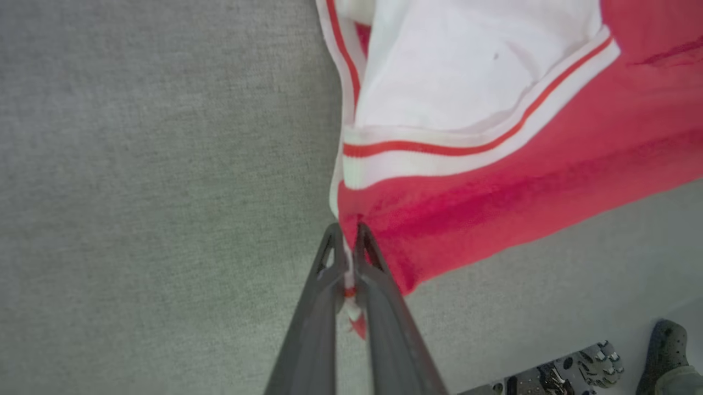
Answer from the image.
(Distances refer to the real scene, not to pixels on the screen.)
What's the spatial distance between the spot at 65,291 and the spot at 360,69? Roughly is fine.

~0.17 m

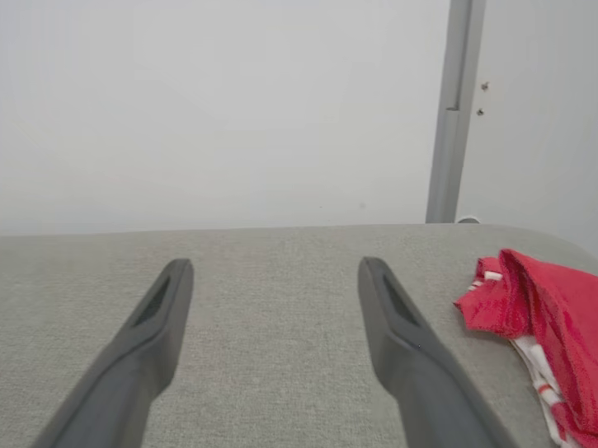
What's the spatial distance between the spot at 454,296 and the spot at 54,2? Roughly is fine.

~0.58 m

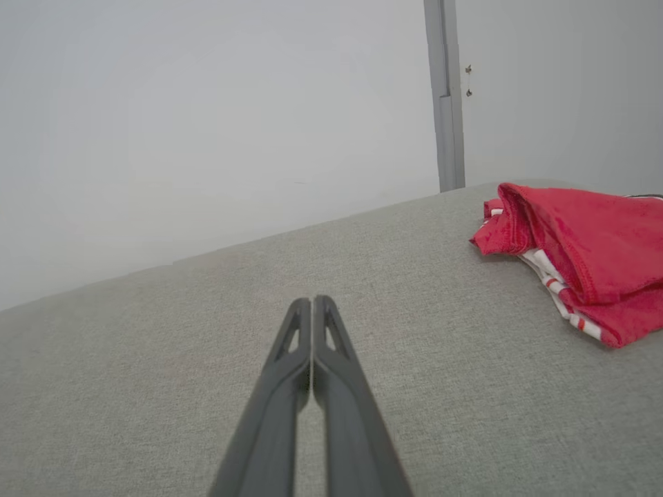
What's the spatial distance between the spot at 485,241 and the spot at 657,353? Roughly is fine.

~0.14 m

